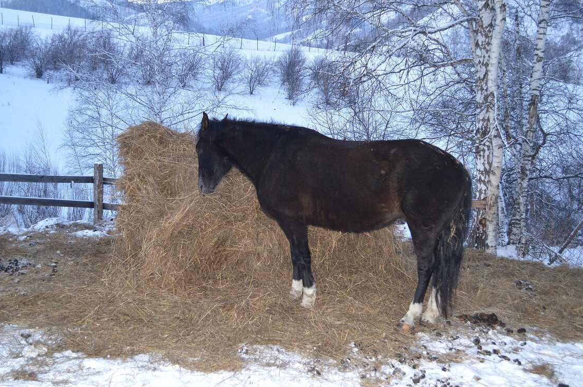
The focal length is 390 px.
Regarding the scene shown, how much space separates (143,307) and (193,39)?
891cm

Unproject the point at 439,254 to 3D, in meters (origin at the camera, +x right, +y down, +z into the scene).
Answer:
(1.49, 0.62, 3.91)

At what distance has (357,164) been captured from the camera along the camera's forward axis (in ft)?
12.6

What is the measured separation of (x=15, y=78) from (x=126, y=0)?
20.8 metres

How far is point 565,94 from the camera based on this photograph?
835 cm

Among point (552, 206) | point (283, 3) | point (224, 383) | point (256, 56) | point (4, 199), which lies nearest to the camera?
point (224, 383)

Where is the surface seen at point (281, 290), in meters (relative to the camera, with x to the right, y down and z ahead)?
(-0.12, 1.14, 4.53)

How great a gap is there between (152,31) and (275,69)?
19.9 metres

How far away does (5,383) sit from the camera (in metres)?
2.66

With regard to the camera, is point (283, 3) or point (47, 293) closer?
point (47, 293)

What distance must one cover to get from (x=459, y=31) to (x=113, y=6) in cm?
902

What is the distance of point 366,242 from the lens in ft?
17.1

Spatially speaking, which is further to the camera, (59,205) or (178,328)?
(59,205)

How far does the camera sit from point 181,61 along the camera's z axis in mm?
11196

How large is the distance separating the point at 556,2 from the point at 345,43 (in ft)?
17.2

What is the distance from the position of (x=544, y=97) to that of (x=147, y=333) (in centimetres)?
1026

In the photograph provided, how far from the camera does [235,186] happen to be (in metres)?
5.19

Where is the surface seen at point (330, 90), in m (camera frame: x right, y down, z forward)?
(0.67, -1.78, 6.69)

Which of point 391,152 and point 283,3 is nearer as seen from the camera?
point 391,152

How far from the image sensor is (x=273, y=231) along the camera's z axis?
4966 mm

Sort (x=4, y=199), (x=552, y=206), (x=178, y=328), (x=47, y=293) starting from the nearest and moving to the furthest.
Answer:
(x=178, y=328) < (x=47, y=293) < (x=4, y=199) < (x=552, y=206)

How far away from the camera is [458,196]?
12.0 ft

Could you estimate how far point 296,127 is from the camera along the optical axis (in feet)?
14.7
